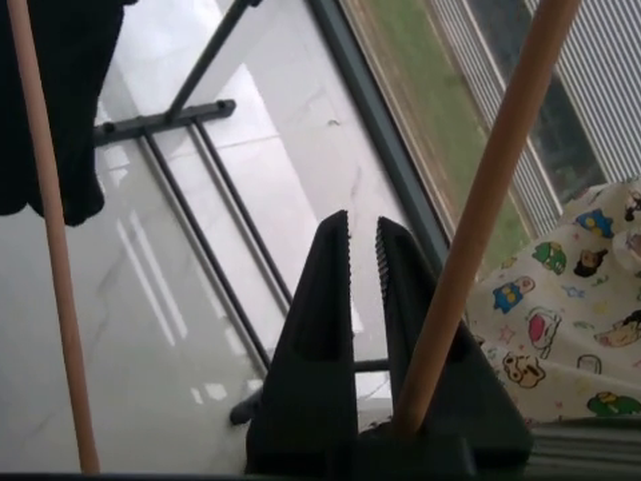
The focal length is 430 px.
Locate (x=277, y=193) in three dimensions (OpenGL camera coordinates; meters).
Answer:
(-0.118, 0.131, -1.184)

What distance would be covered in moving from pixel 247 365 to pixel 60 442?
390 mm

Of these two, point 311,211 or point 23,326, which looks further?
point 311,211

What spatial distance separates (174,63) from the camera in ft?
3.58

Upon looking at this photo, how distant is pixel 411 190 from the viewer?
142.1 centimetres

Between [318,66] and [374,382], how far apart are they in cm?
99.6

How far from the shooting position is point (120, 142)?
3.174ft

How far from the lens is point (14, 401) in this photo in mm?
757

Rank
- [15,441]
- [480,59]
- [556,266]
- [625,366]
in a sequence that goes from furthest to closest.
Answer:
1. [480,59]
2. [15,441]
3. [556,266]
4. [625,366]

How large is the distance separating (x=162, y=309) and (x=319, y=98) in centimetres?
81.2

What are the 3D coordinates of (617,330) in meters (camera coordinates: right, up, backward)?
(0.339, -0.103, -0.484)

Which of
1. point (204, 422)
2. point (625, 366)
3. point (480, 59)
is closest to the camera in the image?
point (625, 366)

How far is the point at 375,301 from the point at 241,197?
507 millimetres

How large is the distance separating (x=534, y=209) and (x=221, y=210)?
0.88 m

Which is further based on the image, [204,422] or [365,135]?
[365,135]

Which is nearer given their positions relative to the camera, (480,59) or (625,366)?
(625,366)

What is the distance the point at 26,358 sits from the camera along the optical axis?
0.78 m

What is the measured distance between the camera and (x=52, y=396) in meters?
0.79

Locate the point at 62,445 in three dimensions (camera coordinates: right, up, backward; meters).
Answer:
(-0.469, -0.373, -0.780)

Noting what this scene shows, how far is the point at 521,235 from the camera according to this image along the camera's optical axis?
4.213 feet

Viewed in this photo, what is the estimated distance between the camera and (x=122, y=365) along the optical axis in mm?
868

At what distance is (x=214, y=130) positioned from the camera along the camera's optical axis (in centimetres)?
111.5

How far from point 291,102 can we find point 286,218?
0.37 metres
